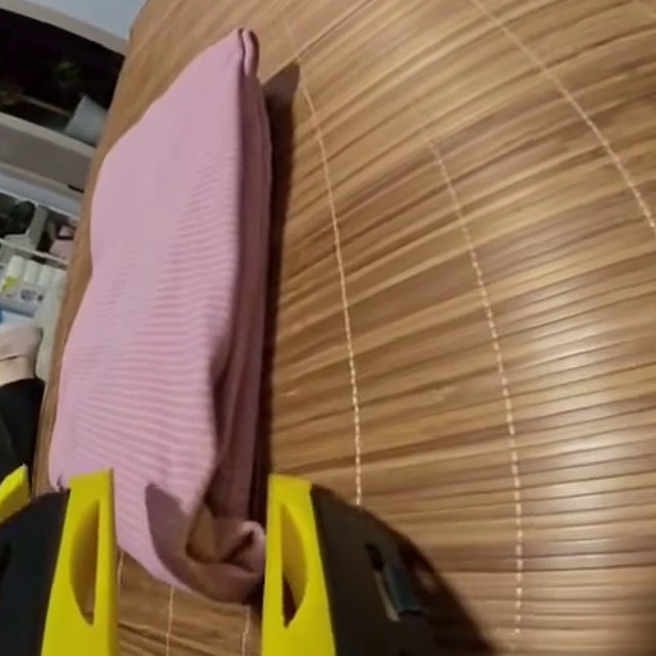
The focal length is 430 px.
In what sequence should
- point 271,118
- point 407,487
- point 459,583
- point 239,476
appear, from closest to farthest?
point 459,583 < point 407,487 < point 239,476 < point 271,118

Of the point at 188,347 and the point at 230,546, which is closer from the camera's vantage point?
the point at 230,546

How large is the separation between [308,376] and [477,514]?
3.99 inches

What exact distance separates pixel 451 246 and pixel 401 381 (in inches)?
2.34

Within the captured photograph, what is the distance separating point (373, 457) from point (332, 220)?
128mm

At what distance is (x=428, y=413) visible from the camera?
161 millimetres

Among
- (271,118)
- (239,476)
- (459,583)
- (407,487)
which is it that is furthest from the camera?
(271,118)

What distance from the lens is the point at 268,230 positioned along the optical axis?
27.2 cm

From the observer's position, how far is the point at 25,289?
2.227 meters

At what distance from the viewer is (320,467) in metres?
0.180

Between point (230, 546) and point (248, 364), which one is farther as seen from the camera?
point (248, 364)

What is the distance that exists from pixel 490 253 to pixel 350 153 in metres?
0.112

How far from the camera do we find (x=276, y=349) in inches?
8.97

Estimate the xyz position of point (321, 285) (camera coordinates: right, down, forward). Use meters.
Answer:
(-0.003, -0.021, 0.223)

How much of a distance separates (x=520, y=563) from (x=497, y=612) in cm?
1.7

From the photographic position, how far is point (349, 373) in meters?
0.191

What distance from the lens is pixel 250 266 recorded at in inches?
8.96

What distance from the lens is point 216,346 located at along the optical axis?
0.648 ft

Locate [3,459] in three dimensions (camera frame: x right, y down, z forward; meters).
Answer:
(-0.517, 0.178, 0.532)

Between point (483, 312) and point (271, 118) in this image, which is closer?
point (483, 312)

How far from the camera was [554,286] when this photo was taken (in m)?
0.150

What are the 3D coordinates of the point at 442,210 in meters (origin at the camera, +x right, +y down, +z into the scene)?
(0.050, -0.052, 0.193)

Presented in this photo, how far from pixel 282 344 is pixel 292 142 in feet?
0.494
